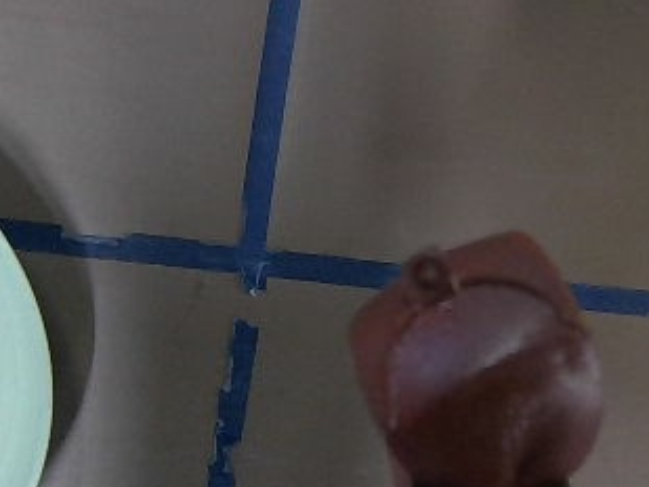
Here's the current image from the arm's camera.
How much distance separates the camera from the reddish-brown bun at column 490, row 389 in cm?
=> 13.9 cm
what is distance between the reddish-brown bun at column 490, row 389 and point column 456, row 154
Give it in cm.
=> 21.0 cm
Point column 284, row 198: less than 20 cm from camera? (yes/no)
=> no
